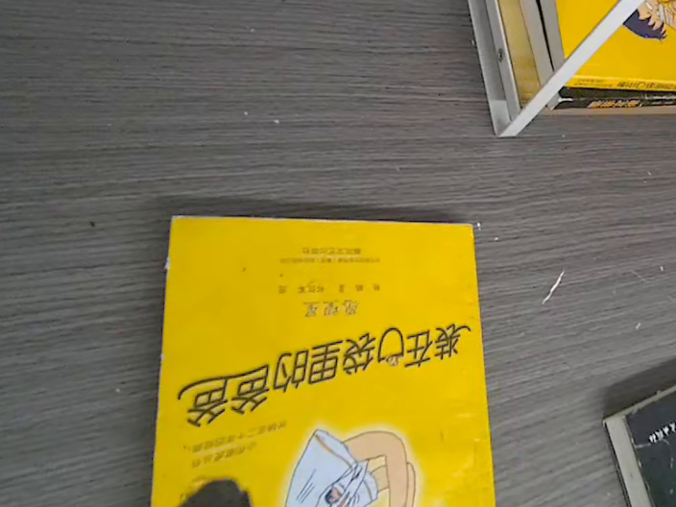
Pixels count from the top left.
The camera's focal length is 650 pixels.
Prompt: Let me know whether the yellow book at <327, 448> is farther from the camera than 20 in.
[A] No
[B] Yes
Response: A

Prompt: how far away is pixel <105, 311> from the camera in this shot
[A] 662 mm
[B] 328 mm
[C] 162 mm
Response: B

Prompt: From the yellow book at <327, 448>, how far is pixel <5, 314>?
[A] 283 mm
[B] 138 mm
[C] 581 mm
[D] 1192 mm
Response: B

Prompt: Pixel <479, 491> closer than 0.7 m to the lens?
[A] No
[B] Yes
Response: B

